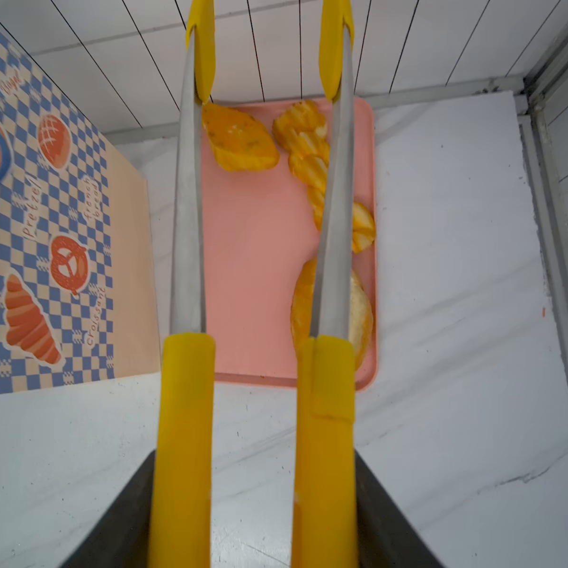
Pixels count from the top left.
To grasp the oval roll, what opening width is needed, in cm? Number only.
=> 7.5
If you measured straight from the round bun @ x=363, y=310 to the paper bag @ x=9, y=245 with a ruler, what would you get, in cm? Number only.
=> 33.6
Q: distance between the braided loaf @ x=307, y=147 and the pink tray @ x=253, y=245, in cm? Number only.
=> 14.4
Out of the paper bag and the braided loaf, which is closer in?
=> paper bag
